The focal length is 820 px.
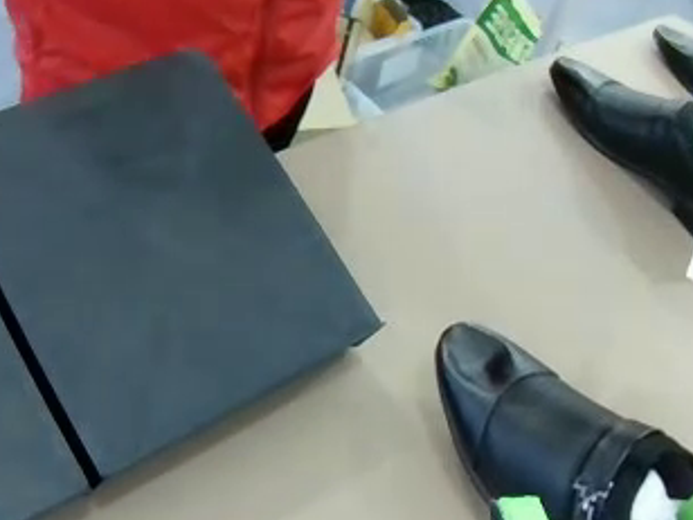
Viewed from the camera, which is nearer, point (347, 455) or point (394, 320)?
point (347, 455)

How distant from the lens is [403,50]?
205.6 centimetres

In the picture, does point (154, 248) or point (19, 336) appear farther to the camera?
point (154, 248)

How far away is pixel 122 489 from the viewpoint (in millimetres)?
499

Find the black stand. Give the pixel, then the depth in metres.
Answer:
[19,296], 0.464 metres

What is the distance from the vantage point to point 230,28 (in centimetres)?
71.7

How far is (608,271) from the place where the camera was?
71.3 centimetres

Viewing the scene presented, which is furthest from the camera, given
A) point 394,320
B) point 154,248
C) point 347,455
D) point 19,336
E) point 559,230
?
point 559,230

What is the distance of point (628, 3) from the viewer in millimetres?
2894

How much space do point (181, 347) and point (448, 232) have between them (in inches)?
11.47

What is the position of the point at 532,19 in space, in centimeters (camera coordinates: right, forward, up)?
(46.6, 193.3, 59.4)

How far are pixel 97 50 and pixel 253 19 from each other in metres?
0.14

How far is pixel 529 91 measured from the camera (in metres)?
0.85

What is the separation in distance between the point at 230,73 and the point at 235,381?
1.208ft

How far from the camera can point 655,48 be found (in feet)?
3.17

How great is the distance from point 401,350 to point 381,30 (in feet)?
5.50

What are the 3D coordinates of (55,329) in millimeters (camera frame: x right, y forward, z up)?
(-173, 464, -41)

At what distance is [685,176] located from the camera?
2.425 ft
